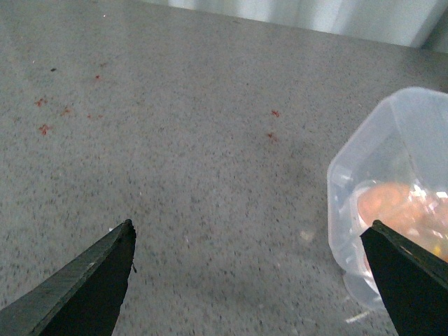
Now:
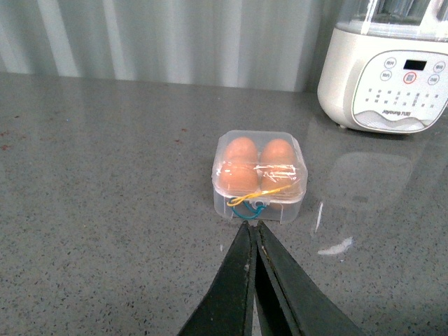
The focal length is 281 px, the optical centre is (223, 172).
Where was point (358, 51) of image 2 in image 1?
out of view
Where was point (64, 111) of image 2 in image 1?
[109, 61]
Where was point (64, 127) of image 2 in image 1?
[114, 93]
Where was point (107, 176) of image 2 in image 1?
[183, 200]
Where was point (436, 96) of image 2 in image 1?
out of view
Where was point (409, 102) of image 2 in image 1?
out of view
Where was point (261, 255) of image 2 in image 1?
on the gripper
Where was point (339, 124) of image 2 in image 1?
out of view
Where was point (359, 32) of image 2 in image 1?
out of view
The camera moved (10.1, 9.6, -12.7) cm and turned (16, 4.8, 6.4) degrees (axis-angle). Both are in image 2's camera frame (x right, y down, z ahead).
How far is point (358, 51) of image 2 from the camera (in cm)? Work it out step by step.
In image 1: out of view, so can't triangulate
Depth by eye ≈ 45.5 cm
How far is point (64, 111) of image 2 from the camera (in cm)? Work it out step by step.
In image 1: (109, 61)
Lens distortion: small
Without the rotation = (109, 61) rotated by (-16, -4.8, -6.4) degrees = (81, 156)
Disparity in y = 156 - 111 = 45 px
Pixels from centre = 156 - 172 = -16 px
Depth = (focal length × move down - pixels from centre × move ahead) / disparity = (281 × 9.6 - (-16) × (-12.7)) / 45 = (2697.6 - 203.2) / 45 = 2494.4 / 45 = 55.4 cm
